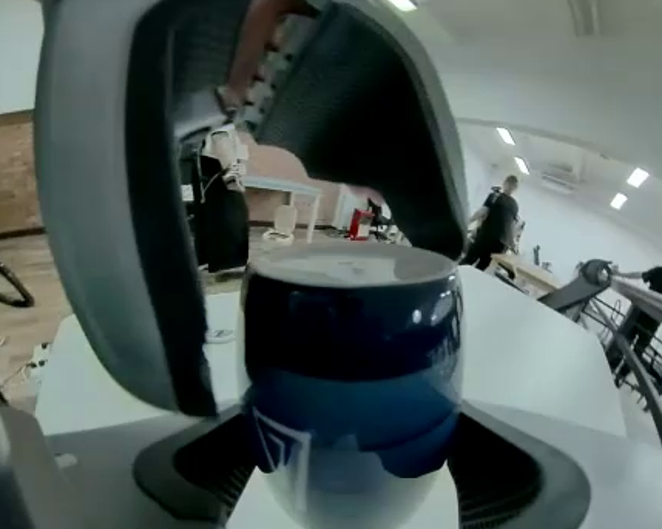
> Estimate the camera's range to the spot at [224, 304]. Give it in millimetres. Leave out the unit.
318
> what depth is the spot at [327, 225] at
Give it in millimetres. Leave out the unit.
4323
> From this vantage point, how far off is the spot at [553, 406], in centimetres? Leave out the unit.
21.7
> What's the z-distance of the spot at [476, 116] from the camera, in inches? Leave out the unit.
91.0
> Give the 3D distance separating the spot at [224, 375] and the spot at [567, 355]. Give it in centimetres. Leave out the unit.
68.4
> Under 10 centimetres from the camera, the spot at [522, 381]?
No.
